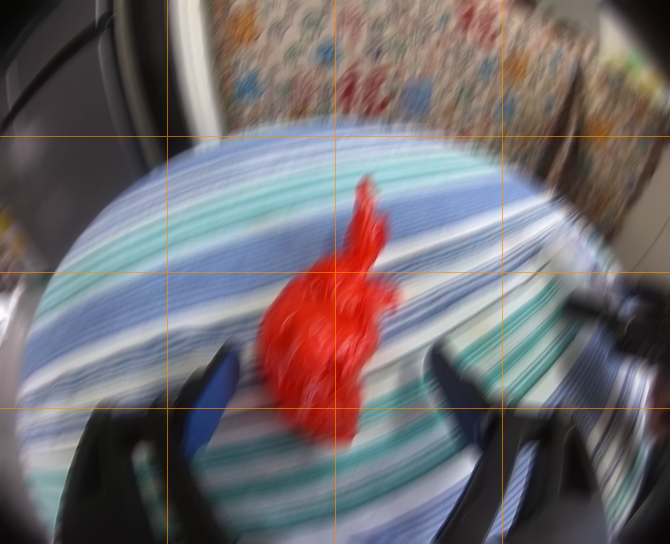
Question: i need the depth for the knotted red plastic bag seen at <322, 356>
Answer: 3.5 inches

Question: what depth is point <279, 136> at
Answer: 12.1 inches

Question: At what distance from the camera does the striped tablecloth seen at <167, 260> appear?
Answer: 6.7 inches

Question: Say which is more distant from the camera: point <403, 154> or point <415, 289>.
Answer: point <403, 154>

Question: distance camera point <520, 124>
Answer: 18.6 inches

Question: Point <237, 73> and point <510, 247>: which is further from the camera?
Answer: point <237, 73>

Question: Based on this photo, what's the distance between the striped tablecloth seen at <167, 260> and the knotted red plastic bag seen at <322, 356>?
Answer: 6.0 inches

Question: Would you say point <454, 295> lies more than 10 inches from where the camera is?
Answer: no

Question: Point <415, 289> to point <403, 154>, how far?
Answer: 7.9 inches

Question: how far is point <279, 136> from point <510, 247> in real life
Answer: 12.0 inches

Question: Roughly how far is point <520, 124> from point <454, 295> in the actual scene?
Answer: 27.0 inches

